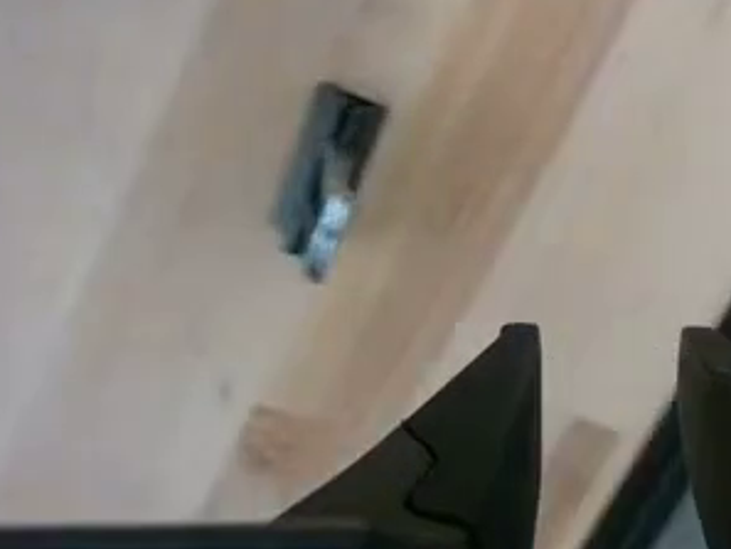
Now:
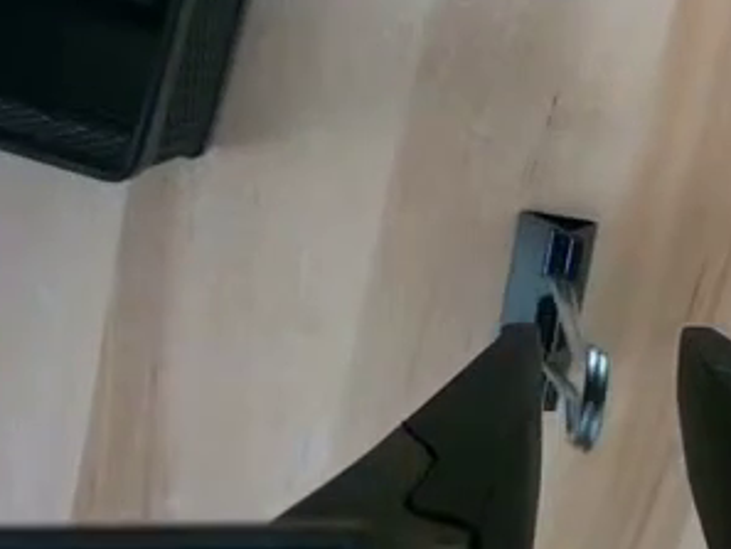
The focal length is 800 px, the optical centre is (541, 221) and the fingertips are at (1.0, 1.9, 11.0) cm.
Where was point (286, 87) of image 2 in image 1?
out of view
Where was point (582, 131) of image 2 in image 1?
[393, 21]
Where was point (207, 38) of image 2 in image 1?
out of view
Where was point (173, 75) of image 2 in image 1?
out of view
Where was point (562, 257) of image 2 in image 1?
[343, 126]
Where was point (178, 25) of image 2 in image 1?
out of view
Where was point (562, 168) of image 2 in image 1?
[367, 51]
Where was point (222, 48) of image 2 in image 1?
out of view
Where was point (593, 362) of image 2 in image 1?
[337, 209]
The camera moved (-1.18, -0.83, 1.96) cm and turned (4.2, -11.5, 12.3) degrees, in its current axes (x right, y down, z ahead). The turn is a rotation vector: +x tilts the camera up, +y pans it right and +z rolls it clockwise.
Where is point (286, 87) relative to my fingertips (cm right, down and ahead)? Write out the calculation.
In image 1: out of view, so can't triangulate
Depth by eye ≈ 14.6 cm
Right of the camera = (x - centre x) · depth / focal length = (286 - 541) · 14.6 / 800 = -4.7 cm
Down from the camera = (y - centre y) · depth / focal length = (87 - 221) · 14.6 / 800 = -2.4 cm
From the fingertips = (right, down, depth) - fingertips = (-4.7, -2.4, 14.6) - (1.0, 1.9, 11.0) = (-5.7, -4.3, 3.6) cm
If I closed now, would that point be between the fingertips? no
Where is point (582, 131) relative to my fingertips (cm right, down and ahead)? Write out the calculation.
In image 1: (393, 21)
Lens distortion: small
Without the rotation = (393, 21) rotated by (-4.2, 11.5, -12.3) degrees = (524, 103)
Disparity in x = 524 - 582 = -58 px
Pixels from centre = 524 - 541 = -17 px
Depth = (focal length · move right - pixels from centre · move ahead) / disparity = (800 · (-1.18) - (-17) · 1.96) / (-58) = (-944 - (-33.32)) / (-58) = -910.68 / (-58) = 15.7 cm
Right of the camera = (x - centre x) · depth / focal length = (582 - 541) · 15.7 / 800 = 0.8 cm
Down from the camera = (y - centre y) · depth / focal length = (131 - 221) · 15.7 / 800 = -1.8 cm
From the fingertips = (right, down, depth) - fingertips = (0.8, -1.8, 15.7) - (1.0, 1.9, 11.0) = (-0.2, -3.7, 4.7) cm
If I closed now, would that point be between the fingertips? no
